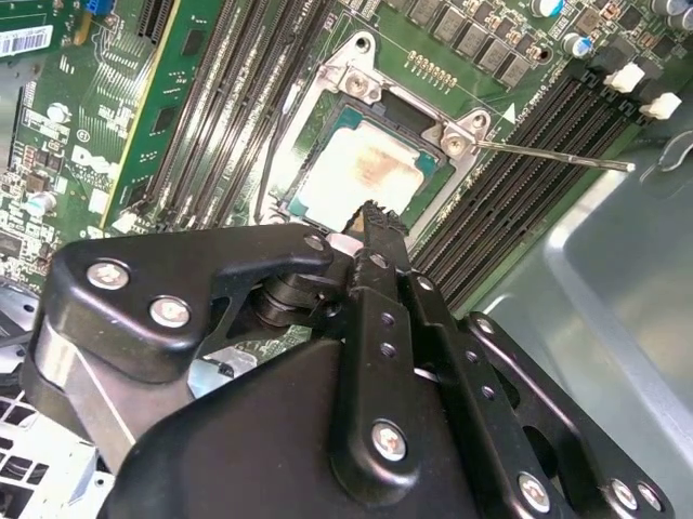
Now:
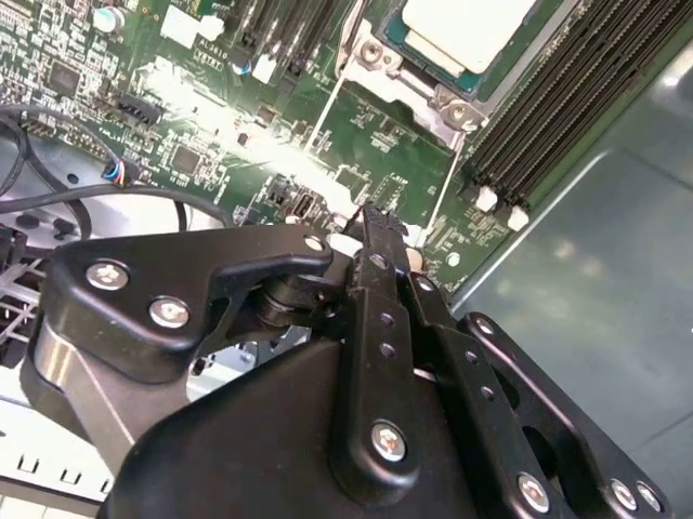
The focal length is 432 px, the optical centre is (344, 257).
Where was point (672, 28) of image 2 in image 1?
[554, 197]
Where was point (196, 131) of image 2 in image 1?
hidden
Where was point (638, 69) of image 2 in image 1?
[527, 229]
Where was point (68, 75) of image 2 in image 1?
[11, 241]
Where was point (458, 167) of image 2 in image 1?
hidden
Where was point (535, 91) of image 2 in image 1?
[434, 247]
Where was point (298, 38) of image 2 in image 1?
[211, 213]
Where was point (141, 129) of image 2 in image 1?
hidden
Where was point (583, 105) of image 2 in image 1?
[481, 256]
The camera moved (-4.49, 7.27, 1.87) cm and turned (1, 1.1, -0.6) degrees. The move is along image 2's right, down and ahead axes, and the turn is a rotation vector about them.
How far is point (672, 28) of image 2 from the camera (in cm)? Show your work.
Same point in image 1: (554, 197)
Lens distortion: small
Without the rotation = (554, 197) rotated by (-1, -1.1, 0.6) degrees = (544, 207)
Parallax in y = 207 - 28 = 179 px
Pixels from centre = 207 - 257 = -50 px
Depth = (focal length * move down - pixels from centre * move ahead) / parallax = (432 * 7.27 - (-50) * 1.87) / 179 = (3140.64 - (-93.5)) / 179 = 3234.14 / 179 = 18.1 cm
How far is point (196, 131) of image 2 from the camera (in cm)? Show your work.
Same point in image 1: hidden, so can't triangulate
Depth ≈ 19.8 cm
